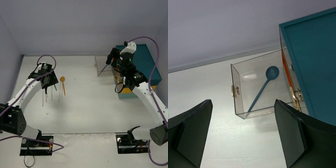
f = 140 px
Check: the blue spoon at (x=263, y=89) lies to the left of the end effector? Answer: No
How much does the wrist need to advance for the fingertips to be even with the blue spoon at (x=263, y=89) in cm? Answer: 23.3
